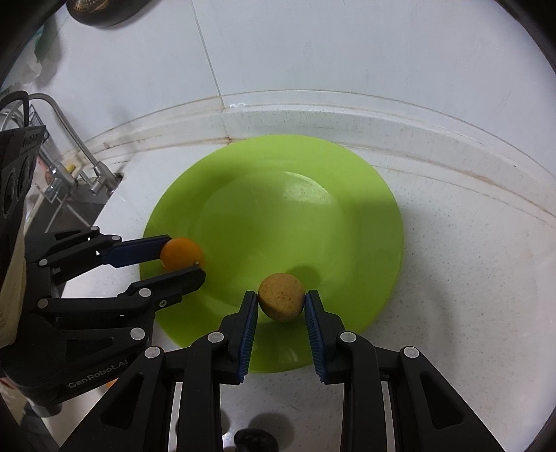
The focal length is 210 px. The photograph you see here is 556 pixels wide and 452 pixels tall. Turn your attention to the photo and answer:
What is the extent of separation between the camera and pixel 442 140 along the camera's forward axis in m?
0.165

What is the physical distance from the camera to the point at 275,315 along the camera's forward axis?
0.108 metres

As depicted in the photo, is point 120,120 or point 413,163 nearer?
point 413,163

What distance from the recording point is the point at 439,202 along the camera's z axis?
0.551 ft

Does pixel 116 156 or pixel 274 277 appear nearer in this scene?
pixel 274 277

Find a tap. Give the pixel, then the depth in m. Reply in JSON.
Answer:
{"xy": [103, 175], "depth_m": 0.251}

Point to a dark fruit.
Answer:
(255, 439)

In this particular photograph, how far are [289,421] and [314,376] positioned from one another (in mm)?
37

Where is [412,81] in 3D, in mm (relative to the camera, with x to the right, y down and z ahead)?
(129, -155, 136)

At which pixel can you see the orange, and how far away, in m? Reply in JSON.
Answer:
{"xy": [181, 254], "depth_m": 0.136}

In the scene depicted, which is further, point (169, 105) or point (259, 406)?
point (169, 105)

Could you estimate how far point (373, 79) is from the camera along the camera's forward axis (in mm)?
153

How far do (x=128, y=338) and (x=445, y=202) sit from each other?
262mm

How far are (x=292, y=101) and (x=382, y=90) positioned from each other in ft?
0.323

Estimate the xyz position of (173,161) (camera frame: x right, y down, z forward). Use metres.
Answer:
(-0.151, -0.109, 0.259)

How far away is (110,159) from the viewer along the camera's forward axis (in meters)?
0.325

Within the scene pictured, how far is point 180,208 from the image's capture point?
0.610 ft

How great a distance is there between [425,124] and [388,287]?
181 millimetres

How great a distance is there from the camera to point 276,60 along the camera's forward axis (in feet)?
0.528

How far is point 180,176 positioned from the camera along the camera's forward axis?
201 millimetres

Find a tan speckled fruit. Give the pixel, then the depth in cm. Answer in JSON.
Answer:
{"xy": [280, 301], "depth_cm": 10.8}
